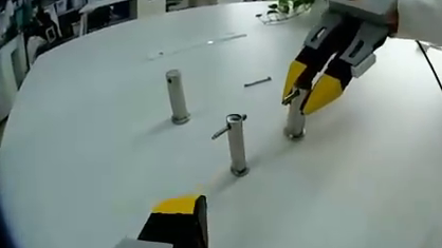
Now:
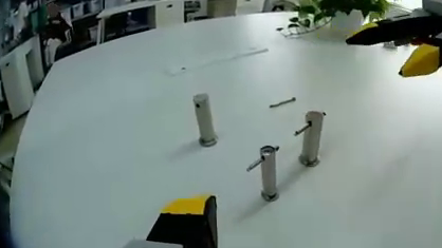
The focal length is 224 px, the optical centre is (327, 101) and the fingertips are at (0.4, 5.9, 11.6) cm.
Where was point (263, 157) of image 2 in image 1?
[229, 125]
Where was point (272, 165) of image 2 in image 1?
[239, 135]
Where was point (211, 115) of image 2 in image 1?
[183, 92]
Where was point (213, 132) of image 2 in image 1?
[185, 109]
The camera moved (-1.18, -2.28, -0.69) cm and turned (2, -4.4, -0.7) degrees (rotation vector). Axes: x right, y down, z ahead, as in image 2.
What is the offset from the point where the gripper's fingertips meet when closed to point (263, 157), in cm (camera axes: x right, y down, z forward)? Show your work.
In image 1: (229, 125)
Lens distortion: too large to triangulate
Estimated depth ≈ 18.1 cm
Right of the camera ≈ -5.4 cm
Down from the camera ≈ 4.8 cm
Offset = (right, down, depth) - fingertips = (-5.4, 4.8, 18.1) - (0.4, 5.9, 11.6) = (-5.8, -1.1, 6.5) cm
Between the fingers? no
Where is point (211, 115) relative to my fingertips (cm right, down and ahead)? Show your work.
In image 1: (183, 92)
Lens distortion: too large to triangulate
Estimated depth ≈ 25.1 cm
Right of the camera ≈ -14.4 cm
Down from the camera ≈ 1.8 cm
Offset = (right, down, depth) - fingertips = (-14.4, 1.8, 25.1) - (0.4, 5.9, 11.6) = (-14.8, -4.1, 13.5) cm
Between the fingers? no
